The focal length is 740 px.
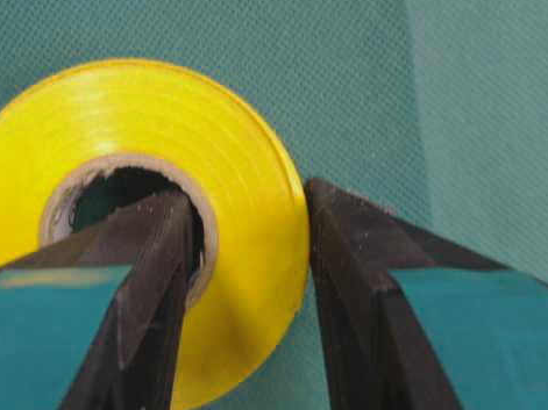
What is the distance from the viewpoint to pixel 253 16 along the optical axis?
0.169 m

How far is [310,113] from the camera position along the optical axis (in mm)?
172

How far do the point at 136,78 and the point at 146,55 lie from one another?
0.028 m

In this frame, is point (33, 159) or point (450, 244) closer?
point (450, 244)

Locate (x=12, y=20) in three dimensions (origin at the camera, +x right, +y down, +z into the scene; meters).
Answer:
(-0.060, -0.042, 0.167)

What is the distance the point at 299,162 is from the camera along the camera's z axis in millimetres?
172

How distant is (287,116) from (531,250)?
6.4cm

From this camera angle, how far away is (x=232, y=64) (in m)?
0.170

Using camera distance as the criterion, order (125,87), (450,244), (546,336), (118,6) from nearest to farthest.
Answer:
(546,336), (450,244), (125,87), (118,6)

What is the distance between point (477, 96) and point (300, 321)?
66mm

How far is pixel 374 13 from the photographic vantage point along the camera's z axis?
0.170 meters

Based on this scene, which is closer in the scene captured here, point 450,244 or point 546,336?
point 546,336

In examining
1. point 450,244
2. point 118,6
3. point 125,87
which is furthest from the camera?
point 118,6

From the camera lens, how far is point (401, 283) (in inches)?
4.18

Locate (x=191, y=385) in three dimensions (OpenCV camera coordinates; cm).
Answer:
(-1.6, 3.6, 15.1)

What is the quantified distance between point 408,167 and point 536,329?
8.3 cm

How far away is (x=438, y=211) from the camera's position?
0.574ft

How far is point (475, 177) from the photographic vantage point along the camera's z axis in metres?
0.175

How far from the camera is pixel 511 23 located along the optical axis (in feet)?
0.563

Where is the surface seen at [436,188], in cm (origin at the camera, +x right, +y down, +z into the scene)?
(3.7, -0.4, 17.5)

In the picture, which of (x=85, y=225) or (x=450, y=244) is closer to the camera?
(x=450, y=244)

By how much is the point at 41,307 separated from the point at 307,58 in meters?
0.097

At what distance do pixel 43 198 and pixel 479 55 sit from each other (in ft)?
0.333
